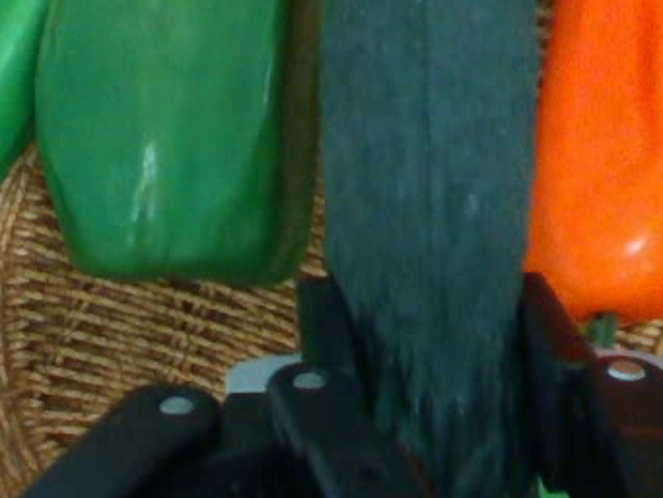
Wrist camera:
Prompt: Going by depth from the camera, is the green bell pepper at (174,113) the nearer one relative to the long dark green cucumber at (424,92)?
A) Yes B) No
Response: B

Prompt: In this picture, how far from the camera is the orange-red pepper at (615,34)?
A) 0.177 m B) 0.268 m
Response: B

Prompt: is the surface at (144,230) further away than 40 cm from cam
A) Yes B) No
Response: B

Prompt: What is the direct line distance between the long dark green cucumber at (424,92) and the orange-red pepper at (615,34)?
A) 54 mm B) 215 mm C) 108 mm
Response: C

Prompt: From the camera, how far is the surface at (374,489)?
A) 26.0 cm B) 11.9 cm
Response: B

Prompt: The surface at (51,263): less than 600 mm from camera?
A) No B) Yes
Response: B

